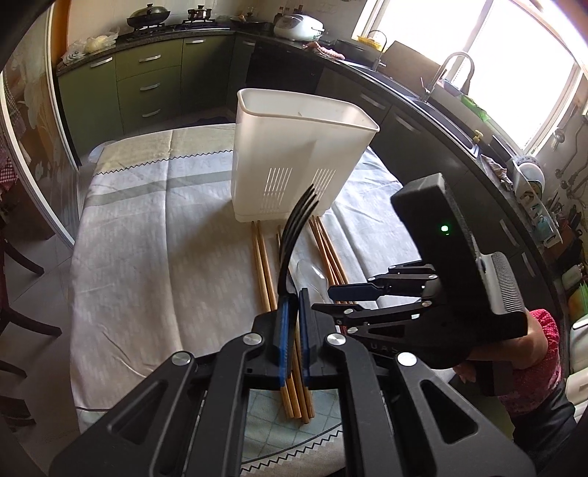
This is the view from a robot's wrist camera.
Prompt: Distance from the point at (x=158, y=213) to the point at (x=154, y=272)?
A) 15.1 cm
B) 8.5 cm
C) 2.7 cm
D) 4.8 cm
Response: B

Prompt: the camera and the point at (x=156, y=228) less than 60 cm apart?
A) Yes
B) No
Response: A

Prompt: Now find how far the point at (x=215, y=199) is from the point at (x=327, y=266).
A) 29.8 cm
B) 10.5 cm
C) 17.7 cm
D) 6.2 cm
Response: C

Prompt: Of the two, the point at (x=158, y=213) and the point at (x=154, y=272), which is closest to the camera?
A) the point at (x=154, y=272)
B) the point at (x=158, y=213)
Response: A

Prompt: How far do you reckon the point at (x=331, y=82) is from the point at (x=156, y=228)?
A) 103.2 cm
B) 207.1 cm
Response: A

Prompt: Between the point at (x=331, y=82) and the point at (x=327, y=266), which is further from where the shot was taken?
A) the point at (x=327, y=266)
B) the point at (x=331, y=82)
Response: B

